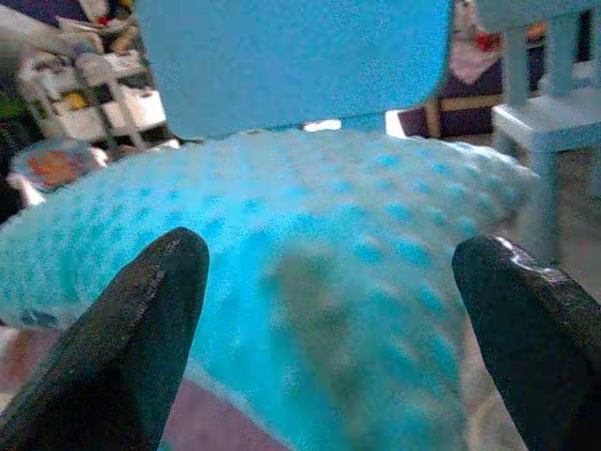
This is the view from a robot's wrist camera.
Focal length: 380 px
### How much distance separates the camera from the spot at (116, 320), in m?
Around 0.064 m.

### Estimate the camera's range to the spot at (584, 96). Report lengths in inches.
33.8 in, roughly.

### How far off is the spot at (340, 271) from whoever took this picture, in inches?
It's 5.1 in away.

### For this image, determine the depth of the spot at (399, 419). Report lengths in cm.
10.2 cm, roughly.

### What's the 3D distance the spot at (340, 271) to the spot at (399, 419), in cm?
My estimate is 4.7 cm.

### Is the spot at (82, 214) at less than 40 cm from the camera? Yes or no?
Yes

